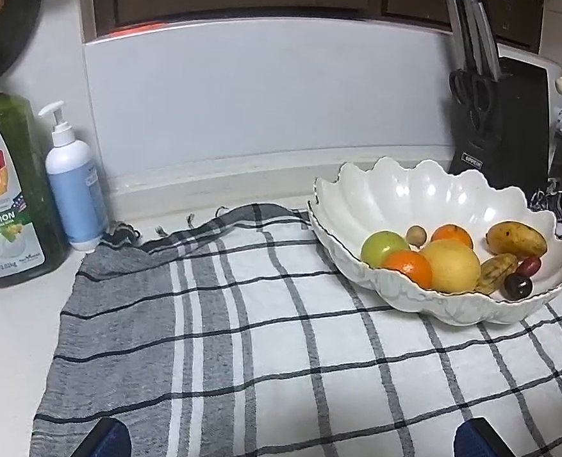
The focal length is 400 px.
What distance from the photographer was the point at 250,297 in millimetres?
369

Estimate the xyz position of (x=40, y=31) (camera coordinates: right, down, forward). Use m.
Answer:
(-0.287, -0.258, 0.372)

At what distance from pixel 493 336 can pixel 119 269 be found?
0.385m

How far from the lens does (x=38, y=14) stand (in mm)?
359

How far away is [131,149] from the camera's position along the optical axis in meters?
0.488

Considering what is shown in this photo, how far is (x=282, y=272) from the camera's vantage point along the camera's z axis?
1.321 feet

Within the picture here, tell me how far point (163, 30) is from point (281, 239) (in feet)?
0.975

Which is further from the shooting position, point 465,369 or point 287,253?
point 287,253

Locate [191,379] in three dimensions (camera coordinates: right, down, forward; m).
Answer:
(-0.070, 0.115, 0.284)

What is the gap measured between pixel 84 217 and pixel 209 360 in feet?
0.840

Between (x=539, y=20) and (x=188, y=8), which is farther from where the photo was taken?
(x=539, y=20)

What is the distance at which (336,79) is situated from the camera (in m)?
0.513

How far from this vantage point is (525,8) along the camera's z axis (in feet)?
1.861

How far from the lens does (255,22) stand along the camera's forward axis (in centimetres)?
45.0

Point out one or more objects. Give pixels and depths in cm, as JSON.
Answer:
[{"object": "checked cloth", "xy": [297, 386], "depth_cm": 27.6}, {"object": "green apple", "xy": [383, 247], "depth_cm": 35.4}, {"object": "white scalloped bowl", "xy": [412, 194], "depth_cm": 48.9}, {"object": "banana", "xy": [495, 271], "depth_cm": 34.5}, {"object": "yellow pear", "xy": [454, 265], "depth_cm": 32.3}, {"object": "pump bottle", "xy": [75, 188], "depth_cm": 41.4}]

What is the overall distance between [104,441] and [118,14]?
53.8 centimetres

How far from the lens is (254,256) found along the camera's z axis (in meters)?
0.430

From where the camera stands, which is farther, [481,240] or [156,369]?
[481,240]
